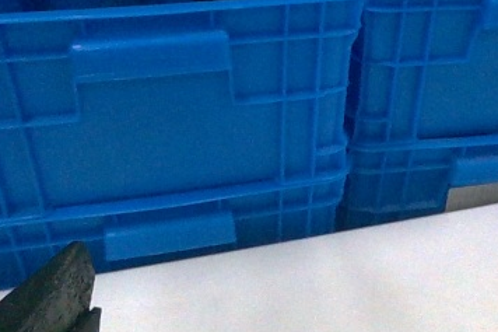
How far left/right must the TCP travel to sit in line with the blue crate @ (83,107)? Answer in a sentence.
The lateral move that lines the hand up with the blue crate @ (83,107) is 146 mm left.
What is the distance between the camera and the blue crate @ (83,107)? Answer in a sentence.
The distance between the lens and the blue crate @ (83,107) is 394 mm.
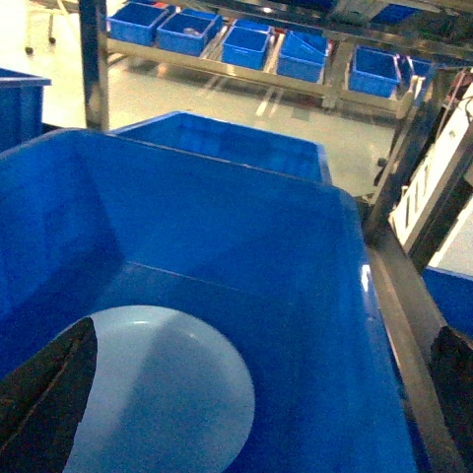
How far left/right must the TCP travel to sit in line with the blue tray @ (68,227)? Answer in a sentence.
The lateral move that lines the hand up with the blue tray @ (68,227) is 204 mm left.
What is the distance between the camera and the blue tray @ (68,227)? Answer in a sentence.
The distance between the lens and the blue tray @ (68,227) is 466 mm.
